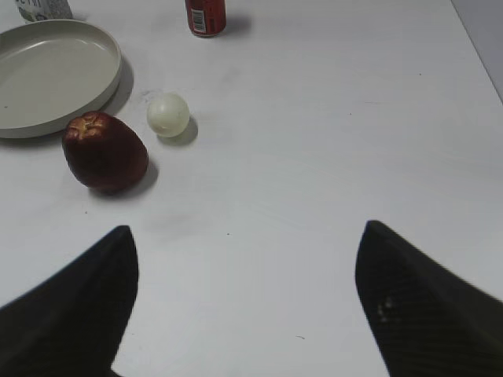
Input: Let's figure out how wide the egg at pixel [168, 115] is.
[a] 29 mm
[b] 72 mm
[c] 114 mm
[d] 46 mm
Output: d
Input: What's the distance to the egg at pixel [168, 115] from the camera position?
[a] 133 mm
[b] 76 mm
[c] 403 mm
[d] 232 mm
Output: c
